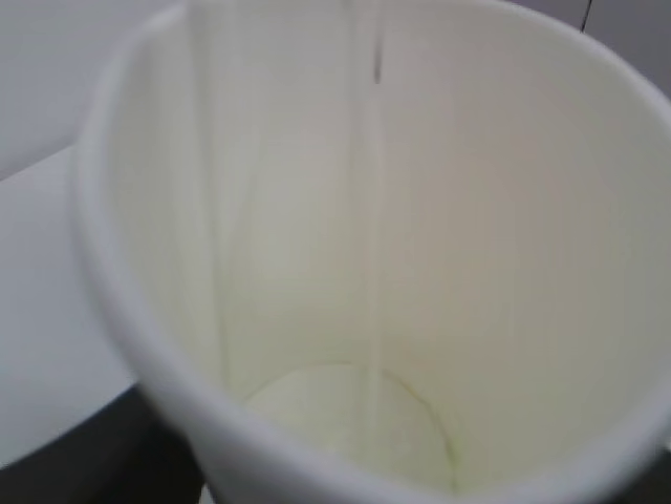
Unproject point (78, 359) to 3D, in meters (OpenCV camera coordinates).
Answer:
(-0.145, 0.070, 0.293)

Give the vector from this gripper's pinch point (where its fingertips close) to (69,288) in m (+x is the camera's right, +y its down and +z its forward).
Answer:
(-0.175, 0.003, 0.218)

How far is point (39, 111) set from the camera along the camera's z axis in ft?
1.481

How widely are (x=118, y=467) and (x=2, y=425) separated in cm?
24.4

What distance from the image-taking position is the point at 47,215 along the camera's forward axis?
400mm

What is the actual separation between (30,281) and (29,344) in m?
0.059

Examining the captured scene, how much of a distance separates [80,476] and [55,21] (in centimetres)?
46.2

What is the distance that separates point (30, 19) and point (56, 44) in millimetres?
29

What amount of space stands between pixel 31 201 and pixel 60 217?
0.040 meters

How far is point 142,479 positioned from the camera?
0.241 feet

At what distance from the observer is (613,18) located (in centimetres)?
73.1

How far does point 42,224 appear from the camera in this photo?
392 mm

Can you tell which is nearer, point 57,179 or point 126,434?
point 126,434

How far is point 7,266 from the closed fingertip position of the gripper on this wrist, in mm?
327

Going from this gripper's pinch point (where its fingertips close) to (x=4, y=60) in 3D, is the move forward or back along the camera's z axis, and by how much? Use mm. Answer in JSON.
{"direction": "forward", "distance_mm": 290}

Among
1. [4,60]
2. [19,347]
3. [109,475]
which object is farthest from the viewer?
[4,60]

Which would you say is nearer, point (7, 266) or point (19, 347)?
point (19, 347)

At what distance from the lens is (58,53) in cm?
44.3

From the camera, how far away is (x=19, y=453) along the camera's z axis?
0.248 meters

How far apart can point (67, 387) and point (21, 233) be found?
16.1 centimetres

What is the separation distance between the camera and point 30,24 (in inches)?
16.31

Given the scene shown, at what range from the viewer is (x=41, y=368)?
0.288 meters

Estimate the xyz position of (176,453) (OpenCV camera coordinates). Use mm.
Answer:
(-27, 37, 87)

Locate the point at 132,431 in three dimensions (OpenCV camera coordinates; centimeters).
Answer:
(-3.1, 3.0, 7.9)

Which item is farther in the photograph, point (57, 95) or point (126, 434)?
point (57, 95)

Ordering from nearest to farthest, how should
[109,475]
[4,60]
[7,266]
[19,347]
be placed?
1. [109,475]
2. [19,347]
3. [7,266]
4. [4,60]

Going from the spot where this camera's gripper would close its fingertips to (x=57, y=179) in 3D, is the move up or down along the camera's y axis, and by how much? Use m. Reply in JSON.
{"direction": "up", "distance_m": 0.079}
